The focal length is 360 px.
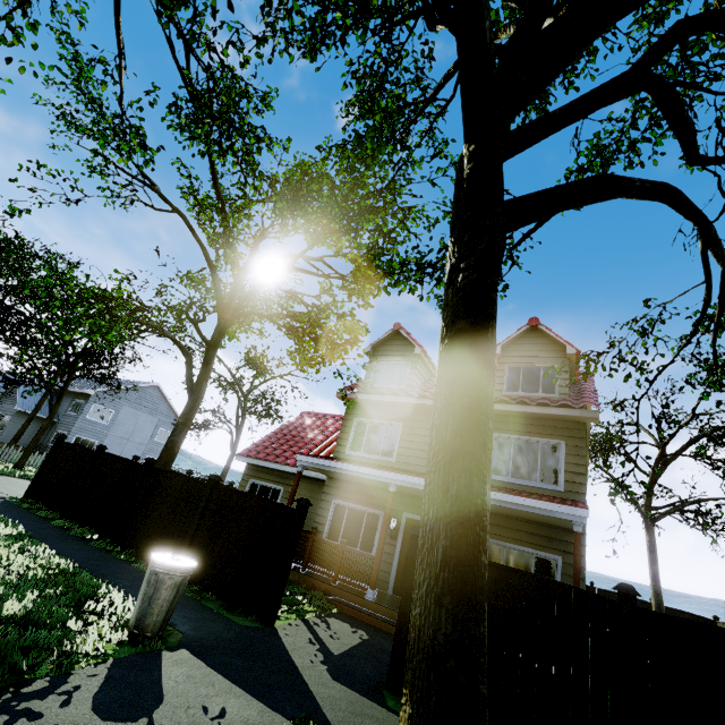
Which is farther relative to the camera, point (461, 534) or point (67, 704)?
point (67, 704)

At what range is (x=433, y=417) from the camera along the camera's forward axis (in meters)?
3.25

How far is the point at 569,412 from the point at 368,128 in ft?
29.2

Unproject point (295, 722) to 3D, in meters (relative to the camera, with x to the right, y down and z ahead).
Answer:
(-0.75, 4.00, 4.03)

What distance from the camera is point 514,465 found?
1064cm

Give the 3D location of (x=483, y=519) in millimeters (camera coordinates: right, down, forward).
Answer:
(931, 1211, 2799)

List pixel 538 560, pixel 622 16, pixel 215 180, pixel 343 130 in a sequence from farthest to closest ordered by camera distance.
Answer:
pixel 215 180 → pixel 343 130 → pixel 538 560 → pixel 622 16

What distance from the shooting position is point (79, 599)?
18.5 feet

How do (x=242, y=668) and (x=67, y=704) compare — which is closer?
(x=67, y=704)

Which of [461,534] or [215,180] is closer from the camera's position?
[461,534]

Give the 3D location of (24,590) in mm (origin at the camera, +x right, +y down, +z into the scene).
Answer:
(-5010, 3382, 5371)

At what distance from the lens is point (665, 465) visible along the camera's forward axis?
18609mm

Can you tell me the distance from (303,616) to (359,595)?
198 cm

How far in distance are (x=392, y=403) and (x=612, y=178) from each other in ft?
31.4

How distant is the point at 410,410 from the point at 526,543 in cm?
522

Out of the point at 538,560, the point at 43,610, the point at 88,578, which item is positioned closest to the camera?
the point at 43,610

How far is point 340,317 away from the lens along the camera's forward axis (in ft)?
43.6

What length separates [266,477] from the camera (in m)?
15.5

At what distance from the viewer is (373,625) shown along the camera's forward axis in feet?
26.8

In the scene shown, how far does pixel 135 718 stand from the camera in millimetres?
3480

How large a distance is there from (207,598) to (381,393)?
27.4 ft

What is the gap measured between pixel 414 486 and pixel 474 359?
284 inches

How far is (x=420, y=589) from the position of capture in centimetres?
271
